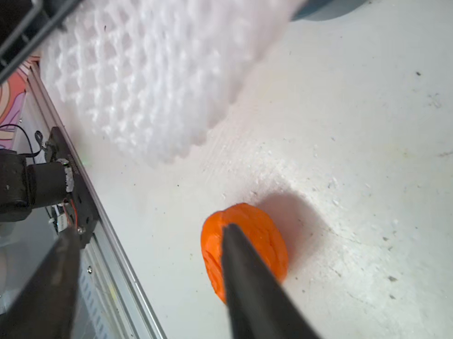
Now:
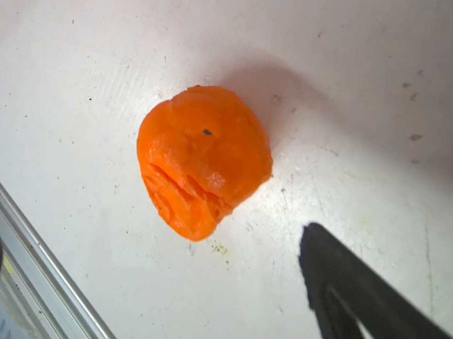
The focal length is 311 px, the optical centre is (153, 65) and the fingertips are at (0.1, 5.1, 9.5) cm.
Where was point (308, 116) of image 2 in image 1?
[321, 241]
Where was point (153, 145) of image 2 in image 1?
[209, 239]
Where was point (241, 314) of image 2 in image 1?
out of view
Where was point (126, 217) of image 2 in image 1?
[194, 278]
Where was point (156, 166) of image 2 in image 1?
[209, 253]
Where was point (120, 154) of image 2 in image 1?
[194, 232]
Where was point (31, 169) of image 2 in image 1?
[134, 224]
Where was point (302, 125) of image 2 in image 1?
[316, 247]
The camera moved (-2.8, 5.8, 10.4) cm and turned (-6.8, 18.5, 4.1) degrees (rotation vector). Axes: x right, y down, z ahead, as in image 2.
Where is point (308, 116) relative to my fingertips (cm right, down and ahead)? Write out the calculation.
In image 1: (321, 241)
Lens distortion: small
Without the rotation = (321, 241) rotated by (6.8, -18.5, -4.1) degrees = (211, 172)
Disparity in x = 211 - 308 = -97 px
Pixels from centre = 211 - 153 = 58 px
Depth = (focal length * move right - pixels from centre * move ahead) / disparity = (311 * (-2.8) - 58 * 10.4) / (-97) = (-870.8 - 603.2) / (-97) = -1474 / (-97) = 15.2 cm
Right of the camera = (x - centre x) * depth / focal length = (308 - 153) * 15.2 / 311 = 7.6 cm
Down from the camera = (y - centre y) * depth / focal length = (116 - 65) * 15.2 / 311 = 2.5 cm
Offset = (right, down, depth) - fingertips = (7.6, 2.5, 15.2) - (0.1, 5.1, 9.5) = (7.5, -2.6, 5.7) cm
Between the fingers? no
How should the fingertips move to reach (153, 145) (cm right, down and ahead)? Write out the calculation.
In image 1: (209, 239)
Lens distortion: small, but non-square pixels can throw off triangulation
Depth ~ 13.9 cm
Right of the camera ~ 0.0 cm
Down from the camera ~ 3.4 cm
Offset = (right, down, depth) - fingertips = (0.0, 3.4, 13.9) - (0.1, 5.1, 9.5) = (-0.1, -1.7, 4.4) cm
Between the fingers? no
